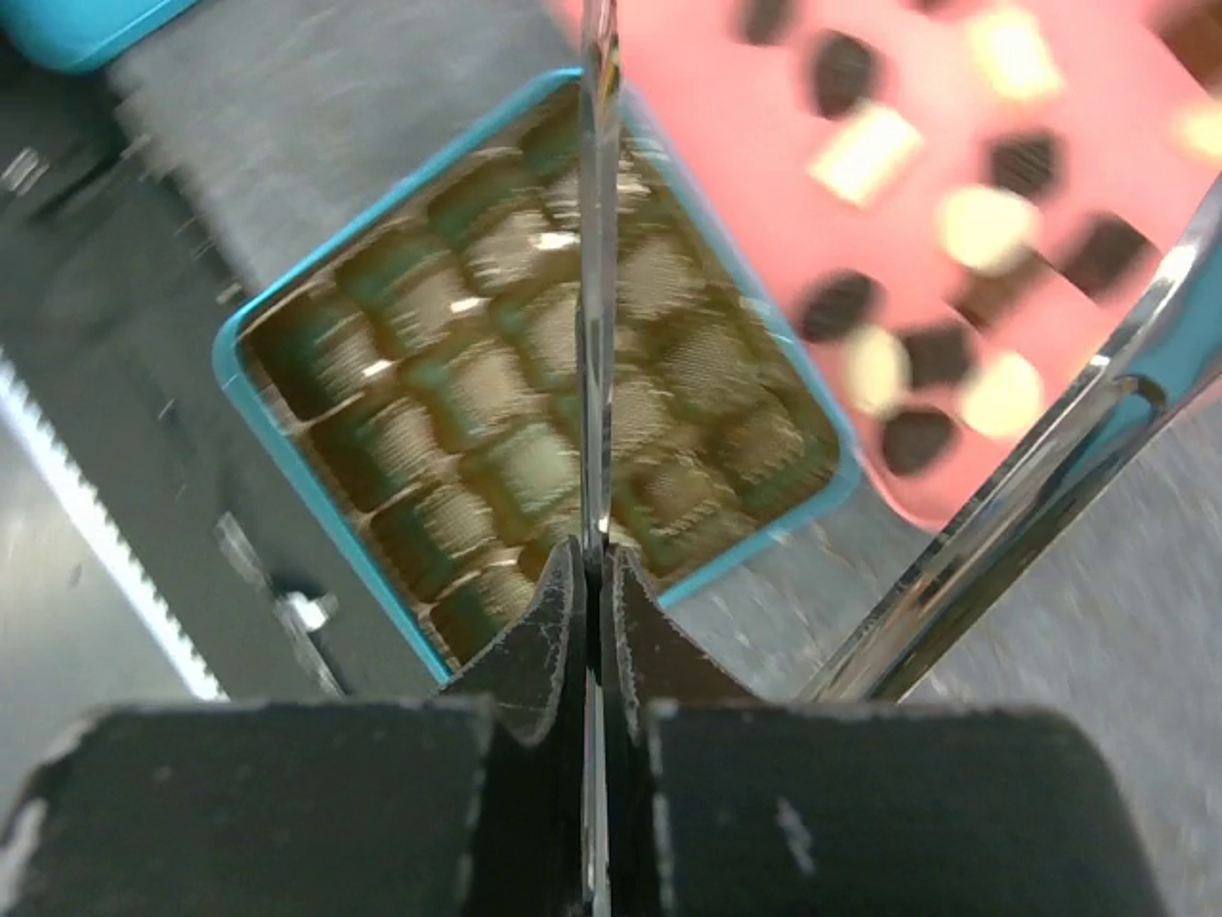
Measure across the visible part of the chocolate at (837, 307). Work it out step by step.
True size ≈ 2.3 cm
Edge pixels: (819, 283), (853, 327)
Size in pixels = √((853 - 819)² + (327 - 283)²) = 56 px
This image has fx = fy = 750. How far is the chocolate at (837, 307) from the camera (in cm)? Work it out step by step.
Depth = focal length × true size / size in pixels = 750 × 2.3 / 56 = 30.8 cm
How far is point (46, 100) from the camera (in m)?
0.325
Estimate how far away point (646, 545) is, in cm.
31.8
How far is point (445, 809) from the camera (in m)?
0.031
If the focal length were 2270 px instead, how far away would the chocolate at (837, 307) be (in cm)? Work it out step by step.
Depth = focal length × true size / size in pixels = 2270 × 2.3 / 56 = 93.2 cm
